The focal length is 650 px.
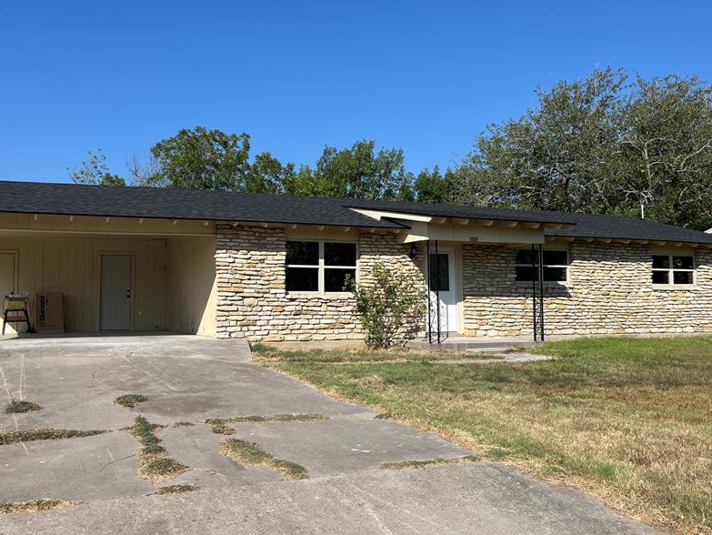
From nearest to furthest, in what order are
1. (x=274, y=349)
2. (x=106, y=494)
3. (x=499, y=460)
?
(x=106, y=494) → (x=499, y=460) → (x=274, y=349)

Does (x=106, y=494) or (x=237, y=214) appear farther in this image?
(x=237, y=214)

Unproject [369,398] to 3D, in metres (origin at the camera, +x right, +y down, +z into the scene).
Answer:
(0.16, 1.59, 8.01)

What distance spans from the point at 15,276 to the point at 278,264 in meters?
6.97

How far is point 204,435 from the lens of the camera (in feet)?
19.5

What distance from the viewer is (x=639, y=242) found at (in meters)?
18.0

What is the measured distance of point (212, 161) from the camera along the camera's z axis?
38.4 metres

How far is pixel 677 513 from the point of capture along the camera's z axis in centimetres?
420

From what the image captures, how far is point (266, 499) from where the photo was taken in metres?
4.26

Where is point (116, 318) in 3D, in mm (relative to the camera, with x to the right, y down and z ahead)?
(-6242, 1341, 16730)

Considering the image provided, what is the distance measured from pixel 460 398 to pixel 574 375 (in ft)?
10.9

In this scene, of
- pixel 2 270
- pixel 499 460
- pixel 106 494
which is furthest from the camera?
pixel 2 270

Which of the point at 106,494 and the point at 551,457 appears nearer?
the point at 106,494

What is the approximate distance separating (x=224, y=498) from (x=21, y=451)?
2.24 m

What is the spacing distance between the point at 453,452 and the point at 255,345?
8.34 meters

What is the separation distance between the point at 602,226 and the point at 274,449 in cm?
1605

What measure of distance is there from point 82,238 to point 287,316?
6.13m

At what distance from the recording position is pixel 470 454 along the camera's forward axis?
5468 millimetres

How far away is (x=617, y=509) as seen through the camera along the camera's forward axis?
169 inches

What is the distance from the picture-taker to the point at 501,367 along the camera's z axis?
1157 cm

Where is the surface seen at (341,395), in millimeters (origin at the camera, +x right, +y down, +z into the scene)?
(-189, 1612, 8276)

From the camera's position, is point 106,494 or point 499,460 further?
point 499,460

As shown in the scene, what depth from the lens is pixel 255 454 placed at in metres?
5.29
